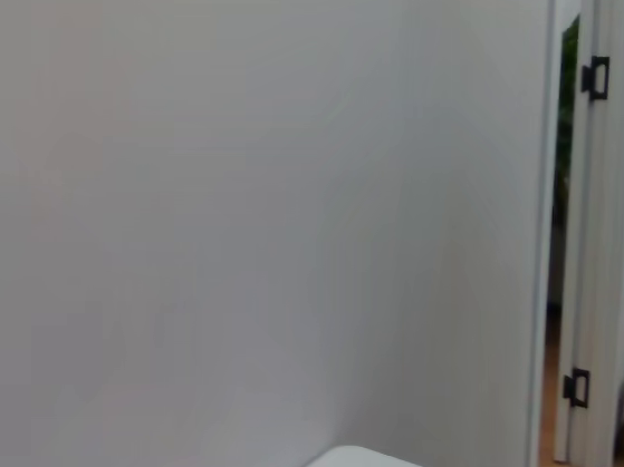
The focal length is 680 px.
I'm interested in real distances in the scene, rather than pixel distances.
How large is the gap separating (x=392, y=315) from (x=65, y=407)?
0.470 metres

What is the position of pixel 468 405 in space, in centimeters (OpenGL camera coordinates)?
(25.0, -27.5, -109.7)

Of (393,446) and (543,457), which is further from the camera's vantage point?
(543,457)

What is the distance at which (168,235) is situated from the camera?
0.512 metres

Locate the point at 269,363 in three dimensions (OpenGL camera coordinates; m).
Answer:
(-0.040, -0.122, -0.638)

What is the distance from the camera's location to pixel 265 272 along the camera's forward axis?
618 mm

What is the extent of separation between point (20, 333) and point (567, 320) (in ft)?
6.634

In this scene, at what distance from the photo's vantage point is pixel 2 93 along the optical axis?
15.44 inches

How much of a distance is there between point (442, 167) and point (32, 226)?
61.8 cm

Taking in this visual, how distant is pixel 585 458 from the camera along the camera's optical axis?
2197 mm

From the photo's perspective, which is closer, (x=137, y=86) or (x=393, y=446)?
(x=137, y=86)

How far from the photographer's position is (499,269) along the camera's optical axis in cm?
115.8

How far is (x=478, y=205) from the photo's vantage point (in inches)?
41.08

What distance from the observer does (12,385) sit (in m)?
0.418

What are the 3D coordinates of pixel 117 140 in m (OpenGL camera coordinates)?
(-0.132, 0.063, -0.464)

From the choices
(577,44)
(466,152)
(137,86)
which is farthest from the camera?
(577,44)

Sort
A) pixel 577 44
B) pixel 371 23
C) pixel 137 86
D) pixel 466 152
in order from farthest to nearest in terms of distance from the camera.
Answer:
pixel 577 44
pixel 466 152
pixel 371 23
pixel 137 86

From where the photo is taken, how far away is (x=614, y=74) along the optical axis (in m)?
2.016

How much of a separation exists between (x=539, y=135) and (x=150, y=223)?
0.945 meters

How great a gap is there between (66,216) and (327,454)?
42.4 centimetres

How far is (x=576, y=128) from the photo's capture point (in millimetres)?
2085

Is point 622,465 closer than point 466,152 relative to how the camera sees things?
No

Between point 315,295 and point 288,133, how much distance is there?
0.172 m
